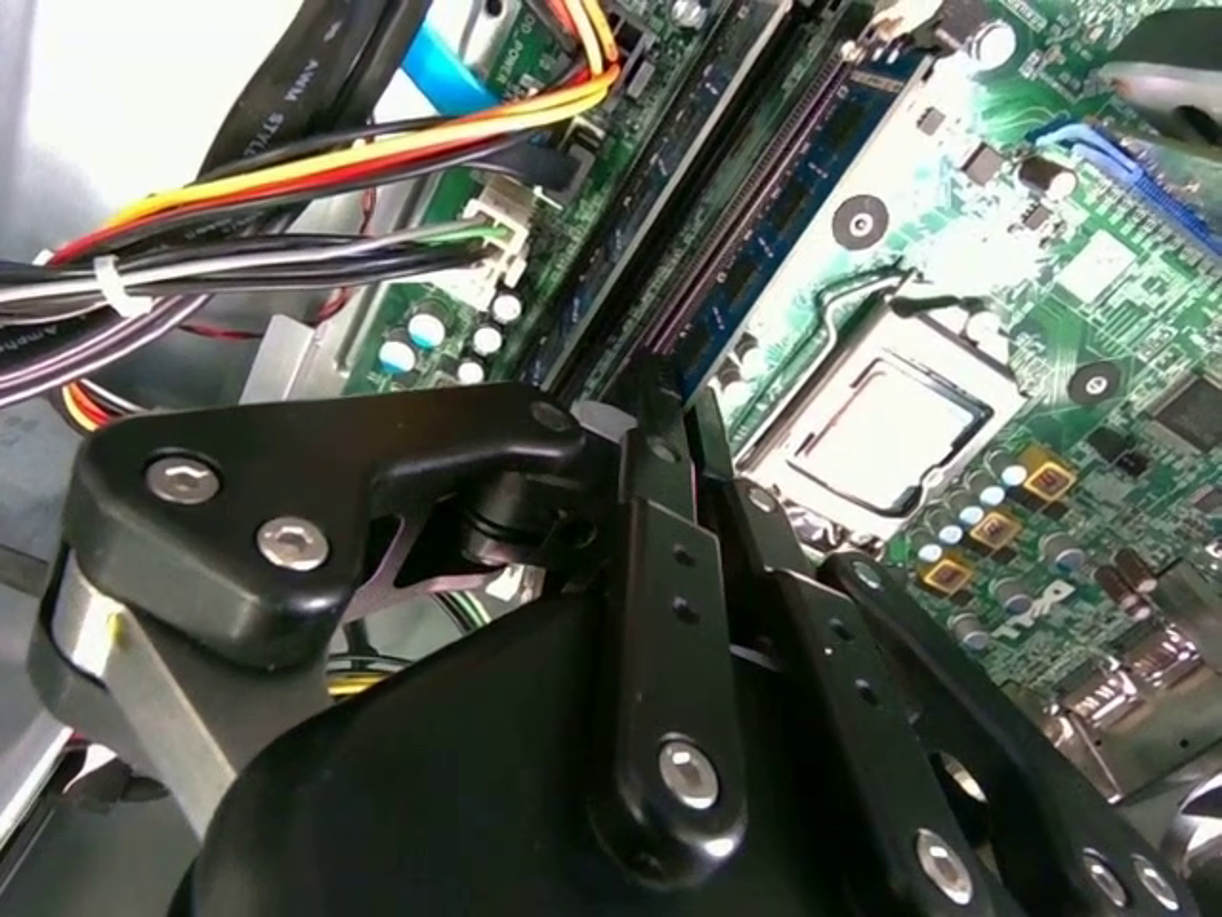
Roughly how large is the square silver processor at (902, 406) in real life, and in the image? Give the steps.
Physical size ≈ 5.4 cm
Edge pixels: (807, 507), (964, 341)
Size in pixels = √((964 - 807)² + (507 - 341)²) = 228 px
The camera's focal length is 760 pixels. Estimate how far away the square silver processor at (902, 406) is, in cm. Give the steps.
Distance = focal length · physical size / size in pixels = 760 · 5.4 / 228 = 18.0 cm
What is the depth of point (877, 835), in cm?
6.7
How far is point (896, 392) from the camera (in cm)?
17.6
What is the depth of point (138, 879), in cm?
19.9
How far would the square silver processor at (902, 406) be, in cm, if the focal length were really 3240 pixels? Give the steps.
Distance = focal length · physical size / size in pixels = 3240 · 5.4 / 228 = 76.7 cm
